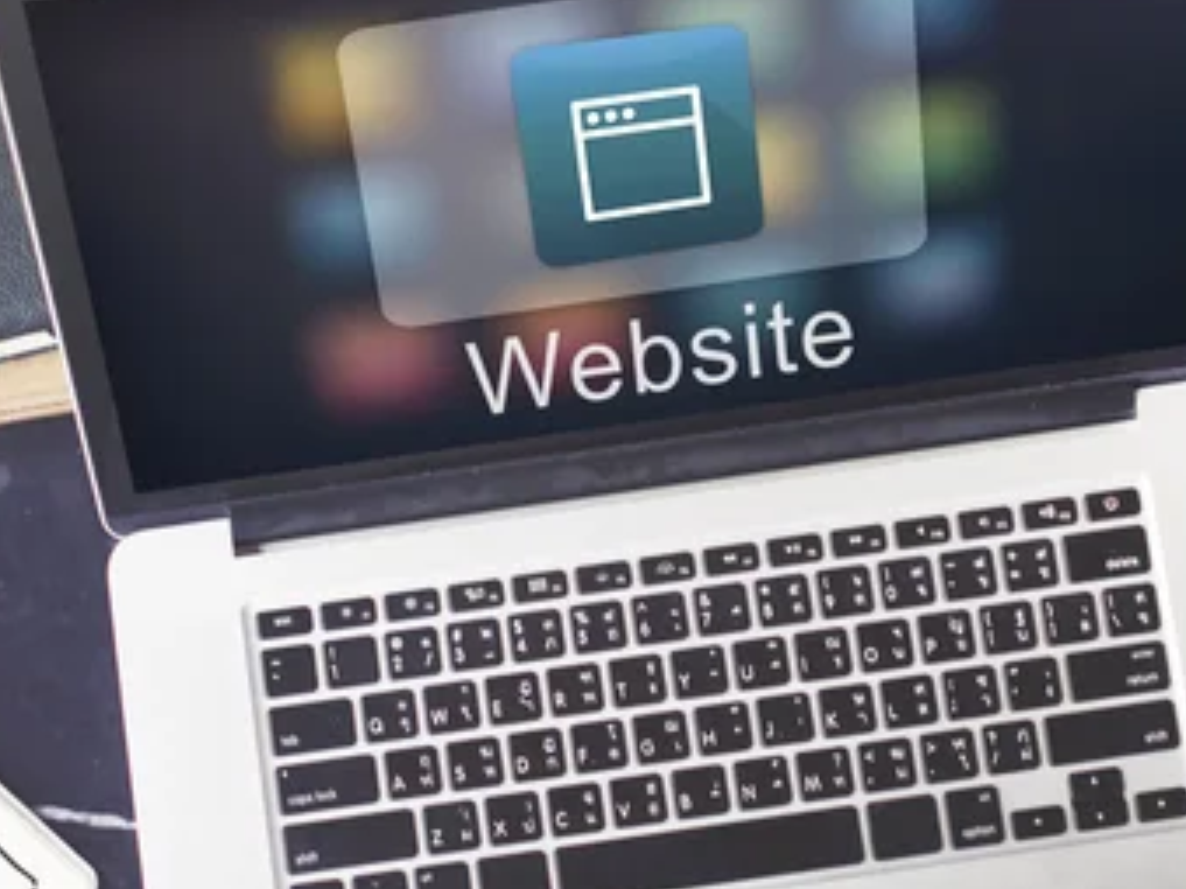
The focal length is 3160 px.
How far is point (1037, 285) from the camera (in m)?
0.928
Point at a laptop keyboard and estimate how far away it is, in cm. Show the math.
Location: (722, 715)
Opposite edges: (274, 778), (1170, 659)
Apparent size = sqrt((1170 - 274)**2 + (778 - 659)**2) = 904 px
Real size ~ 26.7 cm
Distance = focal length * real size / apparent size = 3160 * 26.7 / 904 = 93.3 cm
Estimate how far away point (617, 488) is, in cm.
94.6
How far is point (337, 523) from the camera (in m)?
0.939
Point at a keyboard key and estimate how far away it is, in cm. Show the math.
Location: (708, 855)
Opposite edges: (558, 876), (858, 834)
Apparent size = sqrt((858 - 558)**2 + (876 - 834)**2) = 303 px
Real size ~ 8.9 cm
Distance = focal length * real size / apparent size = 3160 * 8.9 / 303 = 92.8 cm
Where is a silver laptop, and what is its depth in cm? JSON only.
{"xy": [697, 530], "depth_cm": 94.1}
